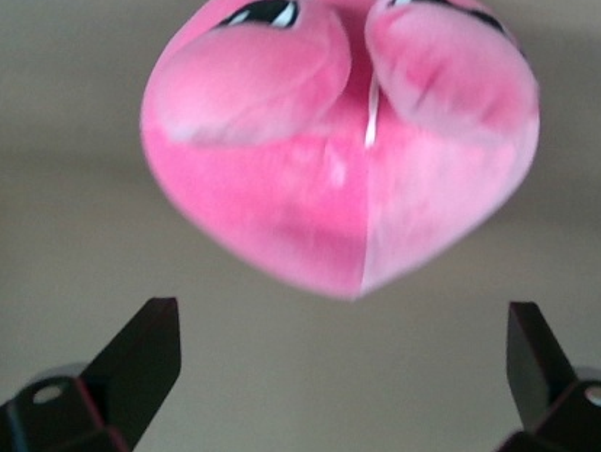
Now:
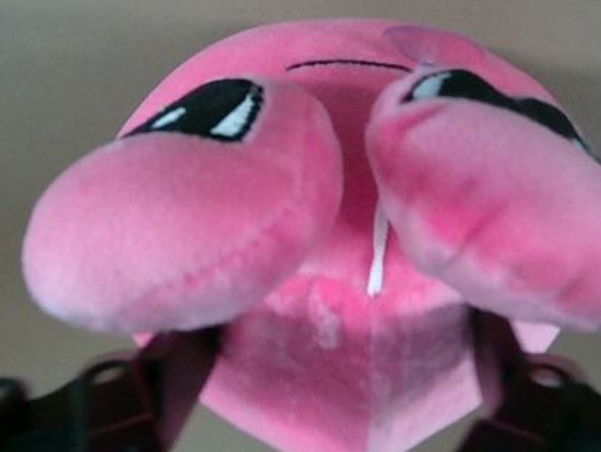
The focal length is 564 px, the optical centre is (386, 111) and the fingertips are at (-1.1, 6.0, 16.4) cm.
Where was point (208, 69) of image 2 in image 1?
out of view
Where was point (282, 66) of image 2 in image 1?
out of view
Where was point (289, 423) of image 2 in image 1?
[309, 249]
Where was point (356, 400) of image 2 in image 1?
[359, 222]
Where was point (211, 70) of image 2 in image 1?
out of view
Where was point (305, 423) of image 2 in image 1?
[320, 248]
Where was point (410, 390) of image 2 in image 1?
[395, 219]
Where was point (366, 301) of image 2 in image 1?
[364, 151]
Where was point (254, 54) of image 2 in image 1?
out of view
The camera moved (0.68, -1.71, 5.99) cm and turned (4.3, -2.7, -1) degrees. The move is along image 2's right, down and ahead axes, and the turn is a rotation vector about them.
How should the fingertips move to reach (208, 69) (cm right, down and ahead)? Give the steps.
Match in image 1: out of view, so can't triangulate
Estimated depth ≈ 16.9 cm
Right of the camera = (x − centre x) × depth ÷ focal length = (208 − 386) × 16.9 ÷ 564 = -5.3 cm
Down from the camera = (y − centre y) × depth ÷ focal length = (69 − 111) × 16.9 ÷ 564 = -1.3 cm
From the fingertips = (right, down, depth) − fingertips = (-5.3, -1.3, 16.9) − (-1.1, 6.0, 16.4) = (-4.2, -7.3, 0.5) cm
Between the fingers? no
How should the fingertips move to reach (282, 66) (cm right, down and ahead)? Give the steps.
Match in image 1: out of view, so can't triangulate
Estimated depth ≈ 15.7 cm
Right of the camera = (x − centre x) × depth ÷ focal length = (282 − 386) × 15.7 ÷ 564 = -2.9 cm
Down from the camera = (y − centre y) × depth ÷ focal length = (66 − 111) × 15.7 ÷ 564 = -1.3 cm
From the fingertips = (right, down, depth) − fingertips = (-2.9, -1.3, 15.7) − (-1.1, 6.0, 16.4) = (-1.8, -7.3, -0.7) cm
Between the fingers? no
